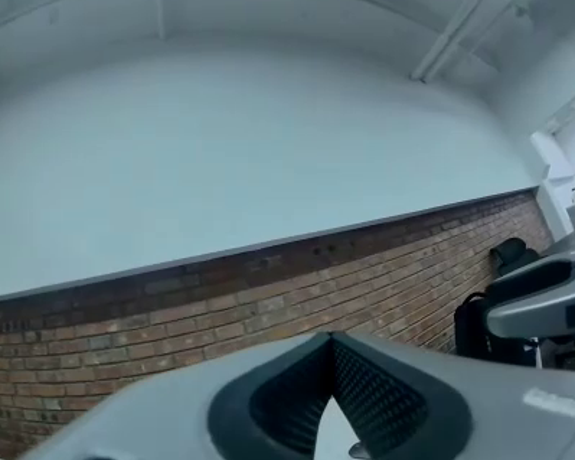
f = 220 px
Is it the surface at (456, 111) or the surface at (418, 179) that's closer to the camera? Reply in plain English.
The surface at (456, 111) and the surface at (418, 179) differ in depth, and the closer of them is the surface at (418, 179).
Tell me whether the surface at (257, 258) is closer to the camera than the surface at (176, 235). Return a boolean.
false
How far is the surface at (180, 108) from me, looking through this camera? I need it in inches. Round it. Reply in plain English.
The surface at (180, 108) appears at a camera distance of 39 inches.
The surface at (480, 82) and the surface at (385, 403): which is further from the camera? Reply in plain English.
Ranking the surface at (480, 82) and the surface at (385, 403) by depth, the farther comes out as the surface at (480, 82).
